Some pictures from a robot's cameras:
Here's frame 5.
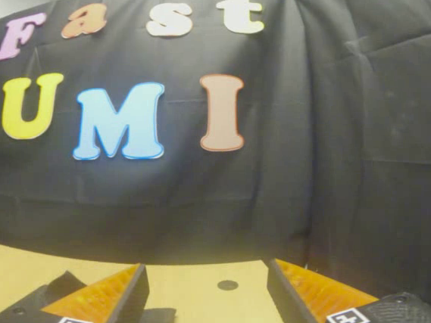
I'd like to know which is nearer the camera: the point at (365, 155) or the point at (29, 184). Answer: The point at (365, 155).
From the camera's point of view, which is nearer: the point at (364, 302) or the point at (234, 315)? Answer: The point at (364, 302).
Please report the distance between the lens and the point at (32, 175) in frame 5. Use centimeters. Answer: 82.1 cm.
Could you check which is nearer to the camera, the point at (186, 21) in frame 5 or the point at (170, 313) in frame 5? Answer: The point at (170, 313) in frame 5.
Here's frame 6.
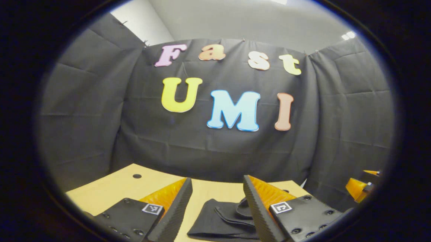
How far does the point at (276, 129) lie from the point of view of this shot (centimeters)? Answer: 82.8 cm.
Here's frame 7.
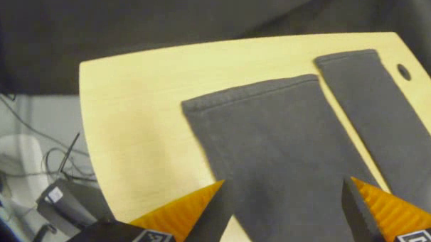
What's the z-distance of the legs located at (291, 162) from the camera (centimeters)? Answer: 30.9 cm.
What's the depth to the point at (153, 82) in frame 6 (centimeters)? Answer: 103.6 cm.
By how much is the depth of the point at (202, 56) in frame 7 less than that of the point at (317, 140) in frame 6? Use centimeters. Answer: 34.7 cm.
